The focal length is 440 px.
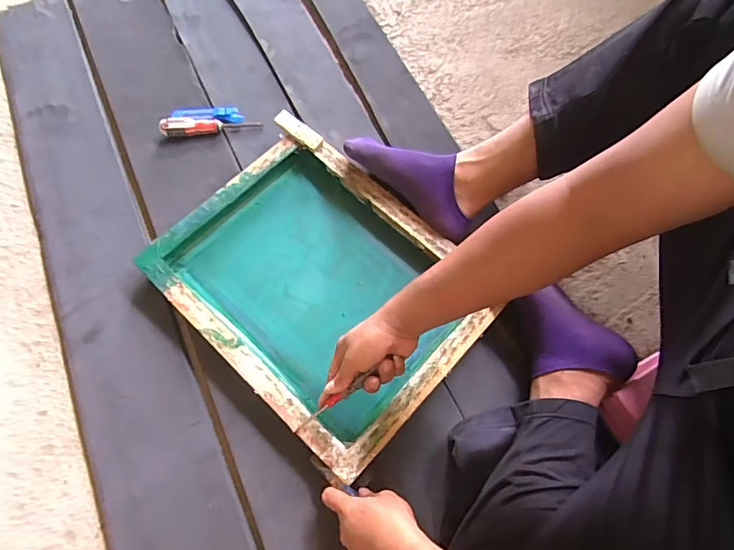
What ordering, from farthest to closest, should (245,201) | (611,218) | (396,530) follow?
(245,201)
(396,530)
(611,218)

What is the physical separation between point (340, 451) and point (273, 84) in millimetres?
656

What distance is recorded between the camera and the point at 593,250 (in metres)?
0.423

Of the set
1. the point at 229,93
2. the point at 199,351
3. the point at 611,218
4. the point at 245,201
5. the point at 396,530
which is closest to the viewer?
the point at 611,218

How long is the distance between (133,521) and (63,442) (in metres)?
0.165

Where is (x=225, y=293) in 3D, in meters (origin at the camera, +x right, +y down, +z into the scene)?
(-0.217, 0.028, 0.678)

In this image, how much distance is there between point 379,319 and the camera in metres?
0.523

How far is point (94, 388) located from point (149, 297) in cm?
14.9

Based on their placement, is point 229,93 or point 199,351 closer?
point 199,351

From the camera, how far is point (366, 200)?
0.718m

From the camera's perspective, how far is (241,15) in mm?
905

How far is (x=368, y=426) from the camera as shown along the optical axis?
1.974ft

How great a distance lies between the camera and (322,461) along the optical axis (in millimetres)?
574

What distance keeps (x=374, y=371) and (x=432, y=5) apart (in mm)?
786

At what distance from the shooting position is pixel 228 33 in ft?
2.928

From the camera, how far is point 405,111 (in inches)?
32.20

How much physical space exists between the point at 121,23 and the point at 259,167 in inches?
20.08

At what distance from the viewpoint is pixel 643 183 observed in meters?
0.346

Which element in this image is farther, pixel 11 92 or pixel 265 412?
pixel 11 92

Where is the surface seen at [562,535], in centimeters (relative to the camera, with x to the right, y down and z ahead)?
(20.4, 27.1, 45.9)

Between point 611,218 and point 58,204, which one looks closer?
point 611,218

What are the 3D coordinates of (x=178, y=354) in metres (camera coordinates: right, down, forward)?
(-0.282, 0.119, 0.662)

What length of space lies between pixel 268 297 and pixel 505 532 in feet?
1.438
